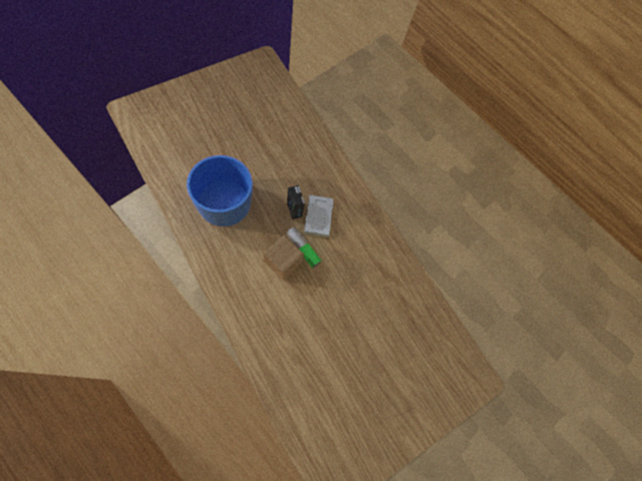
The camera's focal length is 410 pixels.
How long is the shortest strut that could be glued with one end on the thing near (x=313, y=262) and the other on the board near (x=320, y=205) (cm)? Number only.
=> 0.7
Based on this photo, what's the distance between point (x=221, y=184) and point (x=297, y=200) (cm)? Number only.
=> 13.1
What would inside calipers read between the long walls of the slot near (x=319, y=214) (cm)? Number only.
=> 1.9
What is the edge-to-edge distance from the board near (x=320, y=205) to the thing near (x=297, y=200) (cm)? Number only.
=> 0.6
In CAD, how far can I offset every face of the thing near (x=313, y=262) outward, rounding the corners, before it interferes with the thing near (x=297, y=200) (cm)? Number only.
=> 1.7
